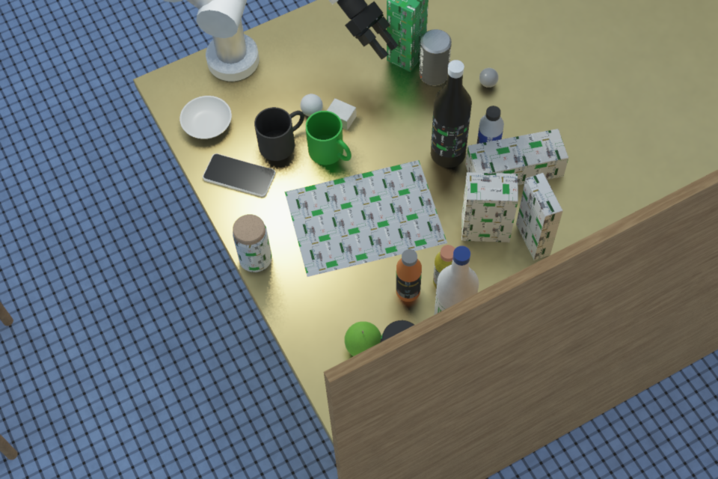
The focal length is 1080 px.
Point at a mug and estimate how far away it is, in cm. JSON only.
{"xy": [276, 132], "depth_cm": 236.3}
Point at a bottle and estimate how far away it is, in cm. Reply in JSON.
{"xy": [408, 276], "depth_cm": 207.2}
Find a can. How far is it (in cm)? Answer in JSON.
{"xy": [434, 57], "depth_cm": 232.5}
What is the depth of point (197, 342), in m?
2.911
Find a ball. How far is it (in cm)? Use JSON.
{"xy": [488, 77], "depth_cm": 237.9}
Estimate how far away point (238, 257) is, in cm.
218.9
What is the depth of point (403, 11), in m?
2.274
